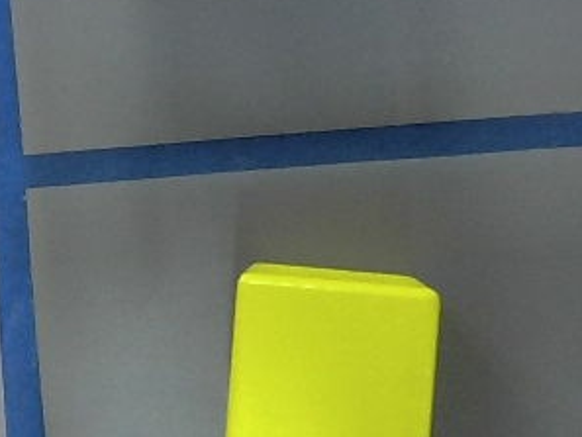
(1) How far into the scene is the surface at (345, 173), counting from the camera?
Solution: About 27.4 centimeters
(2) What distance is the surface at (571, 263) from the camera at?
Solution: About 27.3 centimeters
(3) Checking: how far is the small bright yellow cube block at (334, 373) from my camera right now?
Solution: About 22.6 centimeters
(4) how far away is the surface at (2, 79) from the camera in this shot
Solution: About 27.7 centimeters
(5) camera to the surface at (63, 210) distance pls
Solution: About 27.8 centimeters
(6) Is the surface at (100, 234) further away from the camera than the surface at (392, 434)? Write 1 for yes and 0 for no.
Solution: 1
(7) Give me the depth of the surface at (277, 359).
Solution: About 22.6 centimeters
